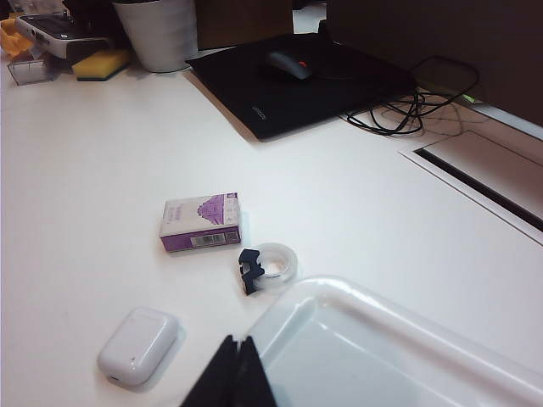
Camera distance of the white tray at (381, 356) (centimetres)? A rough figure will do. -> 27
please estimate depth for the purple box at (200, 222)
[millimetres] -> 363
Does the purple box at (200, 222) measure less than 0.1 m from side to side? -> yes
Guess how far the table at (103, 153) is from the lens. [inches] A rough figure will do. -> 21
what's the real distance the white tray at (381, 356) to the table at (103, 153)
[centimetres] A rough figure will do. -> 45
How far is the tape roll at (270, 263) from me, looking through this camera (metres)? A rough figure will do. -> 0.34
